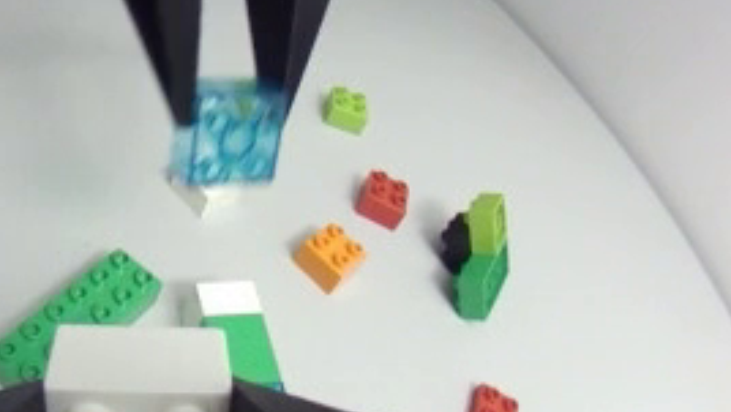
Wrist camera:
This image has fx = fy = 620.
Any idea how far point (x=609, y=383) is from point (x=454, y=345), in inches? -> ~6.3 inches
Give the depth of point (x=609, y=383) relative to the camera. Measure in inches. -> ~18.0 inches
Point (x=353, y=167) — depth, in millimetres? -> ~480 millimetres
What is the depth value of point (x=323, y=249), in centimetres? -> ~37.4 centimetres
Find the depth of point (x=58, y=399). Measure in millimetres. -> ~87 millimetres
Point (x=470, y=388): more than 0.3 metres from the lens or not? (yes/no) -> Yes
